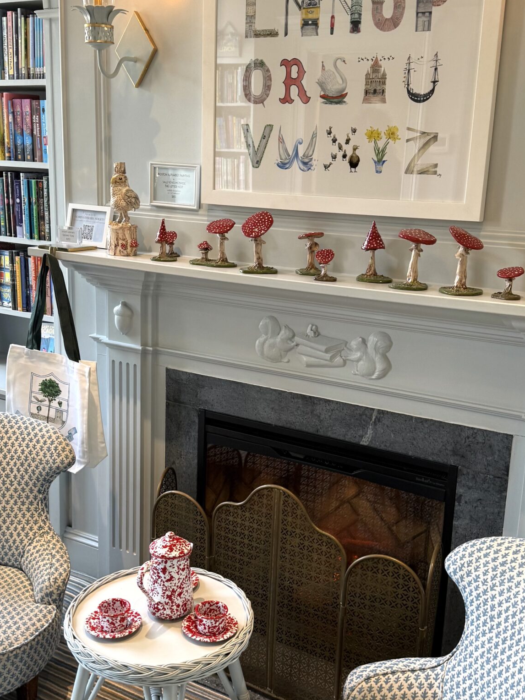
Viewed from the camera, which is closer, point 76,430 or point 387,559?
point 387,559

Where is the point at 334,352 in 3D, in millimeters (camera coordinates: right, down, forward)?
(213, 9, 2365)

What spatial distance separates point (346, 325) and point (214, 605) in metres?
0.87

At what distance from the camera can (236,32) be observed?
2.33 m

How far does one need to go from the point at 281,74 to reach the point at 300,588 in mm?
1516

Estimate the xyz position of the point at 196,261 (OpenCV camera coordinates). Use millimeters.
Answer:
(-205, -275, 2489)

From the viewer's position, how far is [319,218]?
7.62 feet

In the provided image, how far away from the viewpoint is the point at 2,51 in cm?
313

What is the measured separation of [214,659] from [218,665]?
2cm

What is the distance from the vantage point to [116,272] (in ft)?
8.70

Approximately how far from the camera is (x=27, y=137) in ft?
10.3

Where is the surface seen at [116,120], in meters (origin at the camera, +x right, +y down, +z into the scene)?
(-0.49, -0.76, 2.66)

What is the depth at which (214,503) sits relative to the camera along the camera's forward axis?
9.04 ft

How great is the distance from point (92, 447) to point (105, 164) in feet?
3.15

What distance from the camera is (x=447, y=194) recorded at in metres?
2.10

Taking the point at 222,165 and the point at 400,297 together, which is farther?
the point at 222,165

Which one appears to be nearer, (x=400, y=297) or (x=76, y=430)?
(x=400, y=297)

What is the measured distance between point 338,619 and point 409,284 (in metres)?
1.01

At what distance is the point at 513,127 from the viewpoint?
2019 mm

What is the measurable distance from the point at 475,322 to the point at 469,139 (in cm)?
47

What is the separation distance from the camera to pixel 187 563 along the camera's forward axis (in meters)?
1.99
